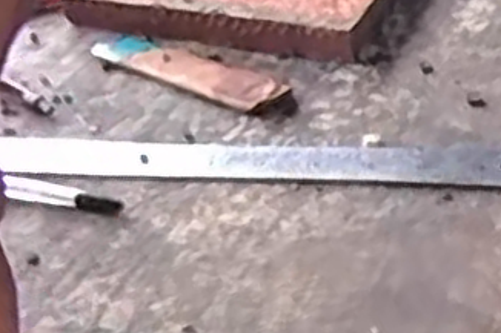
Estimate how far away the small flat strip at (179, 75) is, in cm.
55.5
